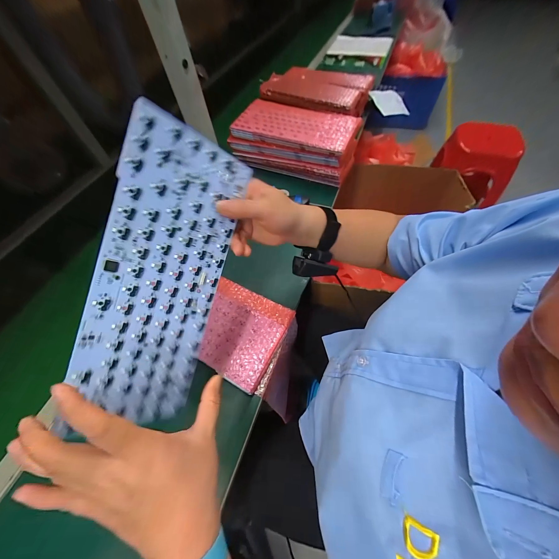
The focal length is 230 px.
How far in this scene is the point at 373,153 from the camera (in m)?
1.411

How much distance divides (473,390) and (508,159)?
151.8 cm

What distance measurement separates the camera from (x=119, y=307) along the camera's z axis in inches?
8.89

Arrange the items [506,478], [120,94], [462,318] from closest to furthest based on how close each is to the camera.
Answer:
[506,478] → [462,318] → [120,94]

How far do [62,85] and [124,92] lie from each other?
243 mm

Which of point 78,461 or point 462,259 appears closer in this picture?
point 78,461

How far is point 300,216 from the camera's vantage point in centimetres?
29.5

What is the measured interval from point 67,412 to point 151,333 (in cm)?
9.2

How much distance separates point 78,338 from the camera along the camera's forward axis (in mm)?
211

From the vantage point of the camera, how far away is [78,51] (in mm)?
729

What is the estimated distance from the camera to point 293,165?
631 mm

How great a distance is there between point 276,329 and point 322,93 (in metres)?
0.687

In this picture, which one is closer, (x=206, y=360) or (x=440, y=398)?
(x=440, y=398)

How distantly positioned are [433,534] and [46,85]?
1.038 meters

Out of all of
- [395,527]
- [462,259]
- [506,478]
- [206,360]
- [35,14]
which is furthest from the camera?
[35,14]

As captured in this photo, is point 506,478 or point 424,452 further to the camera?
point 424,452

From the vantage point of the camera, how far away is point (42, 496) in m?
0.184

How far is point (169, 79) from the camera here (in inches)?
17.88

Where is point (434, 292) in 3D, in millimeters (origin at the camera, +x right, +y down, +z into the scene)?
(163, 14, 247)

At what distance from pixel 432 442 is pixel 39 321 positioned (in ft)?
2.297

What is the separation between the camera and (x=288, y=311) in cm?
43.9

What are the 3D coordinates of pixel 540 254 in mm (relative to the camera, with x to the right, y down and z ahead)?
(212, -21, 191)

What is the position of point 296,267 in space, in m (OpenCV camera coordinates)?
(0.025, -0.018, 0.344)
